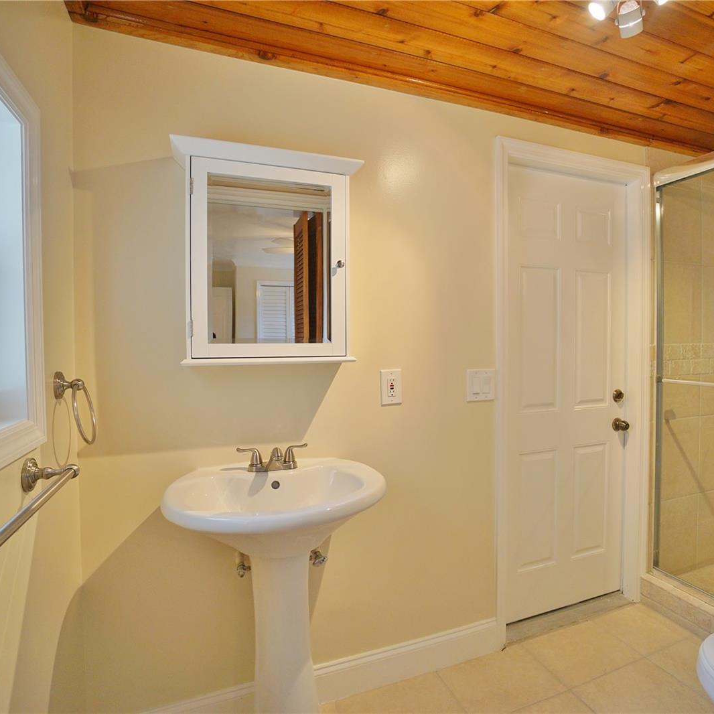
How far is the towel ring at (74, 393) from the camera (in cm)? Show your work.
Edges: (54, 373), (96, 439)
Physical size ≈ 20.0 cm
Apparent size = √((96 - 54)² + (439 - 373)²) = 78 px
Focal length ≈ 450 px
Depth = focal length · physical size / apparent size = 450 · 20.0 / 78 = 115.4 cm
